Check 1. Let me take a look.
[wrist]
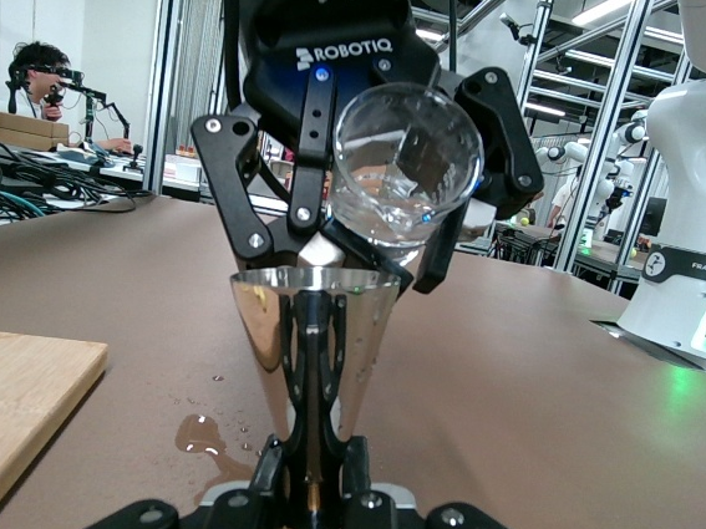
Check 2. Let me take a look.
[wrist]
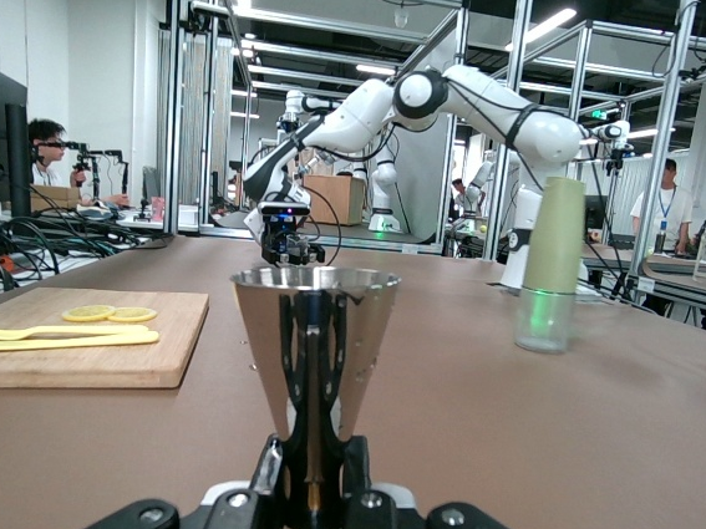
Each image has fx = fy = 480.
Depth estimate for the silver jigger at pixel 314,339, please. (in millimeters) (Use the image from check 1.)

The depth of the silver jigger at pixel 314,339 is 114 mm.

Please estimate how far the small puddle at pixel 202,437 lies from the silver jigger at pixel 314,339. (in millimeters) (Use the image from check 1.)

The estimated distance from the silver jigger at pixel 314,339 to the small puddle at pixel 202,437 is 202 mm.

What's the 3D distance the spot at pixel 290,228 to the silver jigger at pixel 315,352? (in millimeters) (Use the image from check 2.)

The distance separating the spot at pixel 290,228 and the silver jigger at pixel 315,352 is roughly 1032 mm.

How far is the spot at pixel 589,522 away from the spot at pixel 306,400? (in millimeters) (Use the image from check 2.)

The vector from the spot at pixel 589,522 to the spot at pixel 306,400 has a length of 257 mm.

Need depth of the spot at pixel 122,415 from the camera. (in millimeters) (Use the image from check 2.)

The camera's distance to the spot at pixel 122,415 comes out to 365 mm.

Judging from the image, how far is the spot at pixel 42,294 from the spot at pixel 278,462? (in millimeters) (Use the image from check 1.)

In the real scene, the spot at pixel 42,294 and the spot at pixel 278,462 are separated by 414 mm, point to point.

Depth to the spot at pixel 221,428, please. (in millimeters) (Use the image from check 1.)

The camera sees the spot at pixel 221,428 at a depth of 292 mm.

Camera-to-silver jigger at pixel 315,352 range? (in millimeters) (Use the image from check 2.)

The camera is separated from the silver jigger at pixel 315,352 by 117 mm.

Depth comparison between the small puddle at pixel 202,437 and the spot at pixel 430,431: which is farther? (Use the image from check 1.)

Between the small puddle at pixel 202,437 and the spot at pixel 430,431, the object deeper in the scene is the spot at pixel 430,431.

